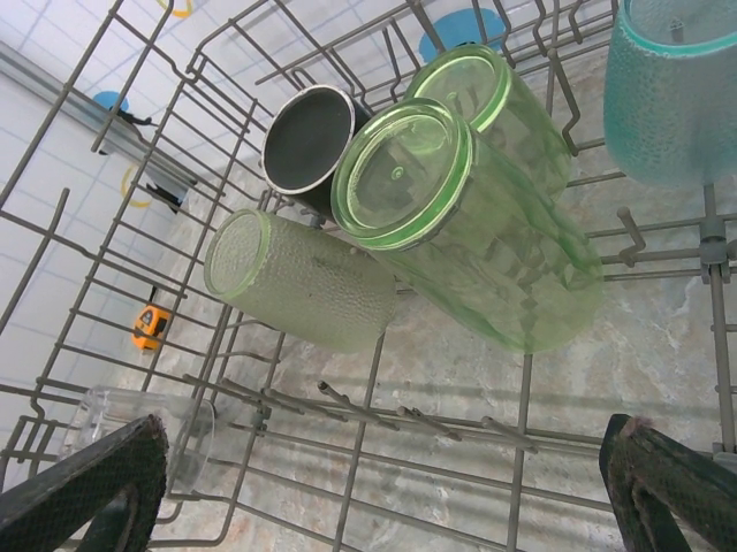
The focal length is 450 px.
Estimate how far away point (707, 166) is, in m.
0.218
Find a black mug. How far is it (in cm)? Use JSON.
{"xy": [306, 140], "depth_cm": 30.2}
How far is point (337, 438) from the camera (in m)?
0.350
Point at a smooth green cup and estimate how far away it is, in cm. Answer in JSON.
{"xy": [461, 219], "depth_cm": 15.7}
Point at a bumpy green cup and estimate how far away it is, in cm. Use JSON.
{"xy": [299, 282], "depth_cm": 26.5}
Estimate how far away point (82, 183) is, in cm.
69.8
